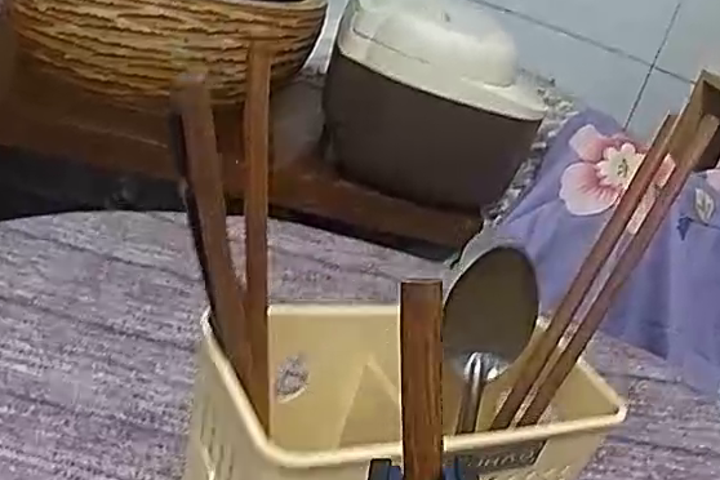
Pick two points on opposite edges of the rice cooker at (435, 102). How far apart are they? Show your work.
Physical span ~ 23.0 cm
Opposite edges: (328, 64), (537, 139)
Span in pixels = sqrt((537 - 328)**2 + (139 - 64)**2) = 222 px
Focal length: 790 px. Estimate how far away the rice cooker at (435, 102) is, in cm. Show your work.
Distance from the camera = focal length * physical span / span in pixels = 790 * 23.0 / 222 = 81.8 cm
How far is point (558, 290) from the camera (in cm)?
86.0
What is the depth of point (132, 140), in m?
0.733
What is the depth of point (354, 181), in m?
0.821
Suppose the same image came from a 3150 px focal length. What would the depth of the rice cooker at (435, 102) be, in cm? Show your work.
Distance from the camera = focal length * physical span / span in pixels = 3150 * 23.0 / 222 = 326.4 cm
